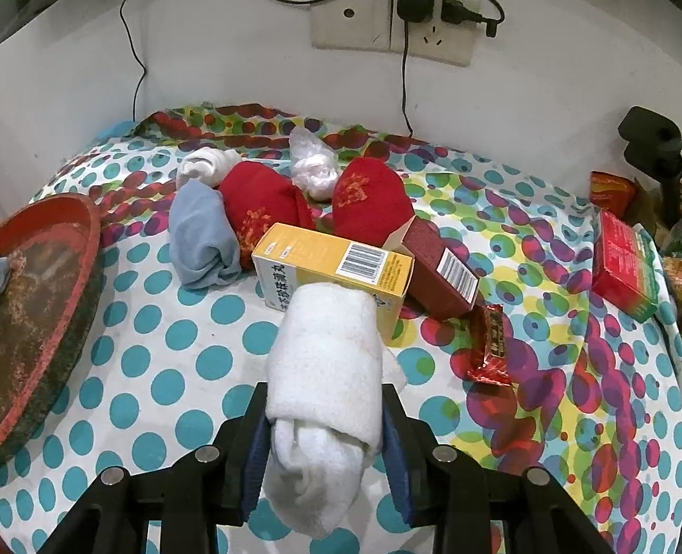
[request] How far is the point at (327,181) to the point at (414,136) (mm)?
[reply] 155 mm
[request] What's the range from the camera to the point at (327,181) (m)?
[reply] 0.274 m
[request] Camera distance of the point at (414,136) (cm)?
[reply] 35.7 cm
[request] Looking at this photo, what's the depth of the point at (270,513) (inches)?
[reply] 5.1 in
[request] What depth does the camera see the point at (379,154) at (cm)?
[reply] 33.5 cm
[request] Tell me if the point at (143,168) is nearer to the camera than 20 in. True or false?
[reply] true
